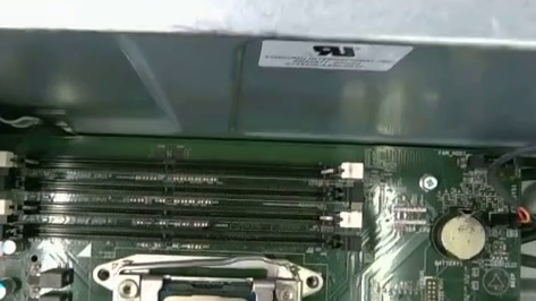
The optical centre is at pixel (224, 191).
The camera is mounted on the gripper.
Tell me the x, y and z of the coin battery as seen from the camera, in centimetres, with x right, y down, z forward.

[10.5, 2.0, 19.9]

